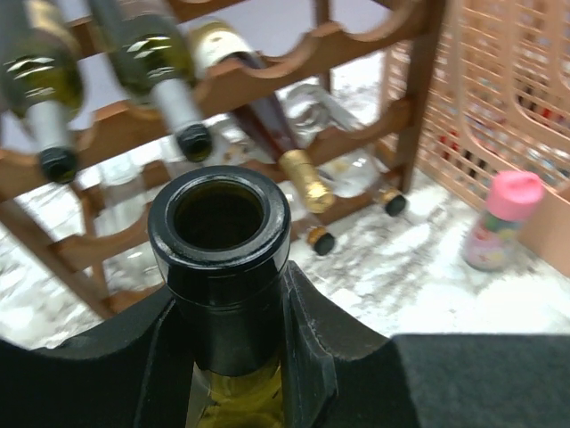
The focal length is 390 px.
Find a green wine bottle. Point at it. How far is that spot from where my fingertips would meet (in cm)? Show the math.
Where the fingertips would meet: pixel (239, 267), depth ≈ 14.9 cm
Green wine bottle: pixel (137, 35), depth ≈ 30.5 cm
Forward = object depth - fingertip depth = 30.5 - 14.9 = 15.6 cm
Right of the fingertips ≈ -8.9 cm
Down from the fingertips ≈ -16.5 cm
Straight-line distance = sqrt(forward^2 + right^2 + down^2) = sqrt(15.6^2 + (-8.9)^2 + (-16.5)^2) = 24.4 cm
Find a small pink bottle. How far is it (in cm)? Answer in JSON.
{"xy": [515, 193], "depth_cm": 35.2}
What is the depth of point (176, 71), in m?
0.30
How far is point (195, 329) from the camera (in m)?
0.10
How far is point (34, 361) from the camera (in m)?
0.04
